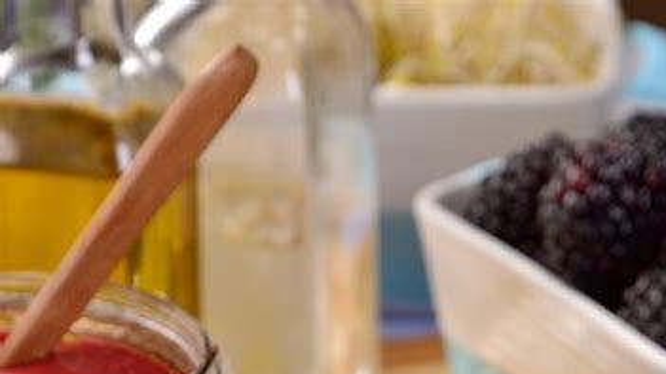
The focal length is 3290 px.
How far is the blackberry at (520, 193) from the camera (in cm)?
88.4
